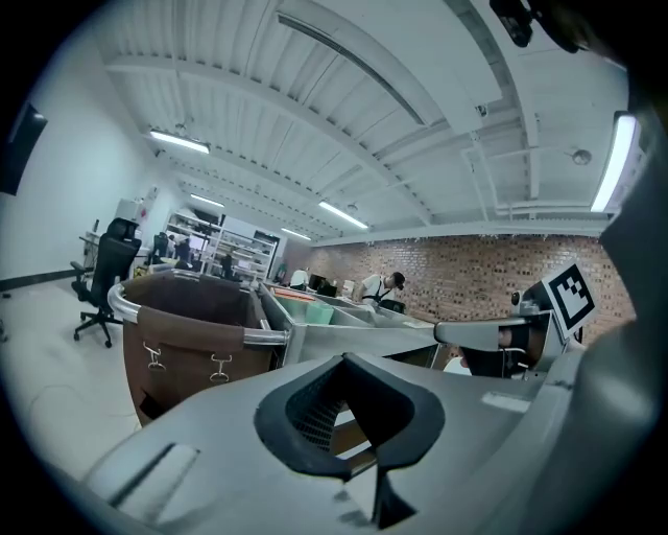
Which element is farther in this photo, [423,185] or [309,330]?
[423,185]

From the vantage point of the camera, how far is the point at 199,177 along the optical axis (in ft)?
9.607

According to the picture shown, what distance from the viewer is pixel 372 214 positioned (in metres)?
3.298

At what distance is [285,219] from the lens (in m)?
4.516

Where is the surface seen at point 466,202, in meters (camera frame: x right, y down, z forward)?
(1.994, -1.012, 1.914)

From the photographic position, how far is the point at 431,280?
239.6 centimetres

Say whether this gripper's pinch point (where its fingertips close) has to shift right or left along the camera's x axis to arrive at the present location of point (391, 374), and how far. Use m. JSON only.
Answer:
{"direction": "right", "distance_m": 0.019}

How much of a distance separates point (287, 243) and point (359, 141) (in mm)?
3503

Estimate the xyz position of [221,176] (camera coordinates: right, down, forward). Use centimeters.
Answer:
(-281.5, -226.9, 305.8)

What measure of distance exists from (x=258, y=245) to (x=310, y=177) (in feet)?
8.458

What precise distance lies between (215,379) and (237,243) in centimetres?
462.4

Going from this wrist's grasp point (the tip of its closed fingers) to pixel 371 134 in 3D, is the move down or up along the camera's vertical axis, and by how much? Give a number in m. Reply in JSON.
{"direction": "up", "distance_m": 1.602}

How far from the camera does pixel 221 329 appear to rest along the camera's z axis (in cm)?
17.9

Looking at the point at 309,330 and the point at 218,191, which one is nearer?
the point at 309,330

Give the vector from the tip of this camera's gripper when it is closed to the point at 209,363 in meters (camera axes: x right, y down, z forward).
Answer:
(-0.185, 0.080, 0.055)

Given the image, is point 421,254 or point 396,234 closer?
point 421,254

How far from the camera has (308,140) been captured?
5.840ft

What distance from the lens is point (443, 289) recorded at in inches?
86.35

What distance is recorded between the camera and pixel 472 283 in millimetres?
1850

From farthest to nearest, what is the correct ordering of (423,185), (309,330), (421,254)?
(421,254) > (423,185) > (309,330)

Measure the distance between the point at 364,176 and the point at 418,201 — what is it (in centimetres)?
98.8

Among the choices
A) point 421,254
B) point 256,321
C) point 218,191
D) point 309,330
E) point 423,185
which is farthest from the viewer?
point 218,191

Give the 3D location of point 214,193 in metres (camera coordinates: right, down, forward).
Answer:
(-3.556, -2.174, 3.691)

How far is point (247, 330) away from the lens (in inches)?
8.03

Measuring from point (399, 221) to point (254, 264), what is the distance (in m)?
3.917

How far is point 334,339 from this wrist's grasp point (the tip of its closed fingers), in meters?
0.182

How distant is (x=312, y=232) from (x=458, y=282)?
3.821m
